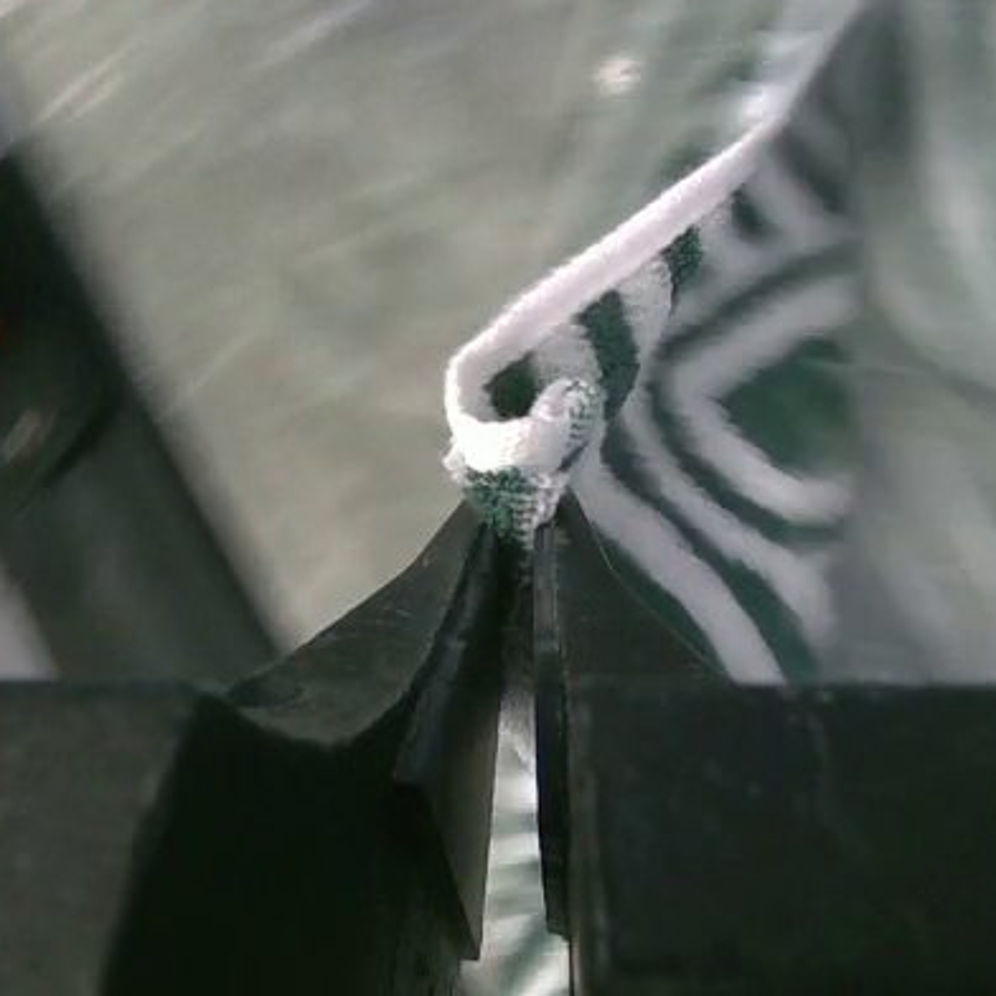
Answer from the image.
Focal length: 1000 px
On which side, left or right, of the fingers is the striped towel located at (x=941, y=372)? Right
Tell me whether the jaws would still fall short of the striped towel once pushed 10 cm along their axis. No
